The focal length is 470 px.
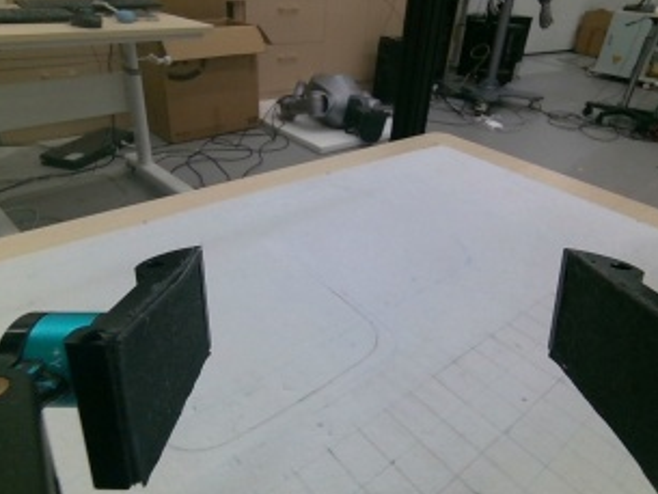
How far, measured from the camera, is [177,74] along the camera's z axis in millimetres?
2216

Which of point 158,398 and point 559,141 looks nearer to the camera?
point 158,398

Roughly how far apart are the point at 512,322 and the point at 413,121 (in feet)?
3.96

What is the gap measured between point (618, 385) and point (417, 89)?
1406mm

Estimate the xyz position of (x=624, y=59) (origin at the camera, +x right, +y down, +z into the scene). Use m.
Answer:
(2.689, -1.709, 4.217)

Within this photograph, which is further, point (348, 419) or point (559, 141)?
point (559, 141)

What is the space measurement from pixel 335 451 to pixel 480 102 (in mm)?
3356

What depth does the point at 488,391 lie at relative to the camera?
0.865 ft

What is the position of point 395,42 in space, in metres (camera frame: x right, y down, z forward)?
(0.432, -1.327, 3.036)

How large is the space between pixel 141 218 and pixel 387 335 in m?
0.24

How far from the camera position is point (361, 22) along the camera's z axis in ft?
10.34

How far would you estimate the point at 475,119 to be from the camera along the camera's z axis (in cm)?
306.4

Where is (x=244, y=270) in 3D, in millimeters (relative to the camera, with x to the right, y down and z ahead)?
(-63, 18, 349)

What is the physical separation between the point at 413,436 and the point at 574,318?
16.3 centimetres

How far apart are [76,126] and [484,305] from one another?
2.41m

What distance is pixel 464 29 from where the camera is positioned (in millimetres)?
3636

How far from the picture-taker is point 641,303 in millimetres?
75

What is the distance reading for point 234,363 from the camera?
271 millimetres

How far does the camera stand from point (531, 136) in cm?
282.0

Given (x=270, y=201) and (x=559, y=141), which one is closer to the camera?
(x=270, y=201)

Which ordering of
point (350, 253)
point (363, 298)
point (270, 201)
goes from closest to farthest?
point (363, 298)
point (350, 253)
point (270, 201)

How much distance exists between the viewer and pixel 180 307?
8.8 centimetres

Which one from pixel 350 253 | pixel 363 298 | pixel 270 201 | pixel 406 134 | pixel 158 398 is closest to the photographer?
pixel 158 398
